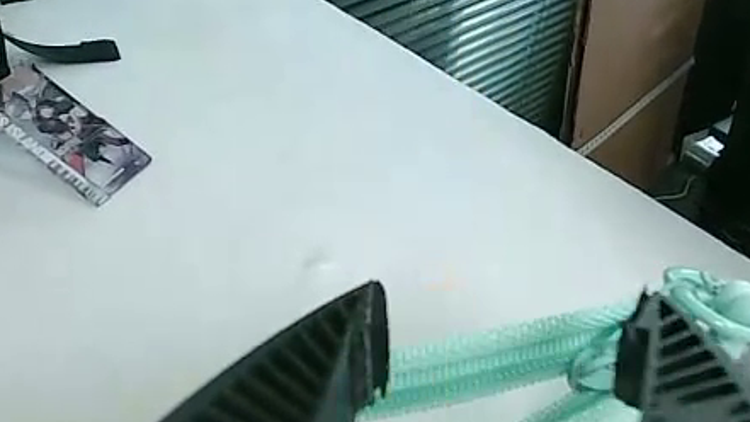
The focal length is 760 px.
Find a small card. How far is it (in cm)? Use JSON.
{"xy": [28, 106], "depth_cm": 45.4}
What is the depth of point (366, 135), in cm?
51.7
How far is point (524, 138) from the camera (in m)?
0.530
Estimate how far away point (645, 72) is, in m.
1.225
